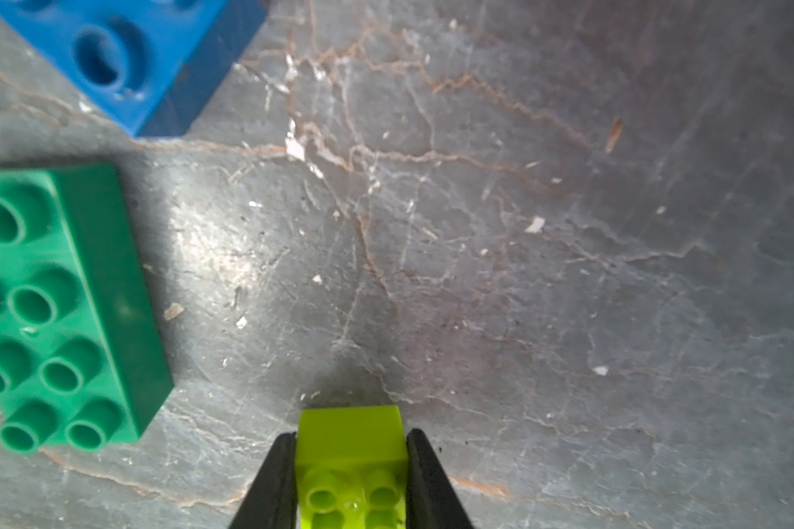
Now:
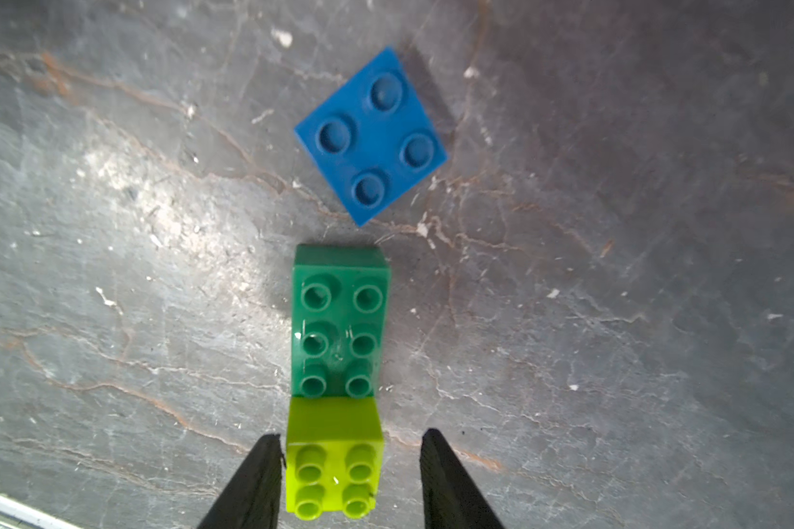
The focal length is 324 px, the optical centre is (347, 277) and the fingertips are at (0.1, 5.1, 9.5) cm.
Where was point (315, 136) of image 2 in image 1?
out of view
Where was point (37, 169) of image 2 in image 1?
out of view
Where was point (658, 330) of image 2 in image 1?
[733, 266]
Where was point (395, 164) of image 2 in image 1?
[150, 10]
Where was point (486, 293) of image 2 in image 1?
[424, 237]
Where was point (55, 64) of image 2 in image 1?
out of view
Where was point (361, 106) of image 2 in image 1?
out of view
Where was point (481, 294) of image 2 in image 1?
[415, 240]
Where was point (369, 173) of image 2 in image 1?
[93, 24]
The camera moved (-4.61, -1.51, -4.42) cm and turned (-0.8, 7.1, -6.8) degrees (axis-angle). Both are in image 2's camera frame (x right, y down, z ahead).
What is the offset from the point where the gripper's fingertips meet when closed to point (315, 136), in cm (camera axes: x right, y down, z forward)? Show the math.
In image 1: out of view, so can't triangulate
Depth ≈ 8.6 cm
Right of the camera ≈ -0.9 cm
Down from the camera ≈ -3.5 cm
Offset = (right, down, depth) - fingertips = (-0.9, -3.5, 8.6) - (0.1, 5.1, 9.5) = (-1.0, -8.6, -0.9) cm
Between the fingers? no
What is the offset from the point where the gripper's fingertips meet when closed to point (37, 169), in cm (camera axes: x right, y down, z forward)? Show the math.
In image 1: out of view, so can't triangulate
Depth ≈ 10.1 cm
Right of the camera ≈ -9.7 cm
Down from the camera ≈ -3.1 cm
Offset = (right, down, depth) - fingertips = (-9.7, -3.1, 10.1) - (0.1, 5.1, 9.5) = (-9.8, -8.2, 0.6) cm
Between the fingers? no
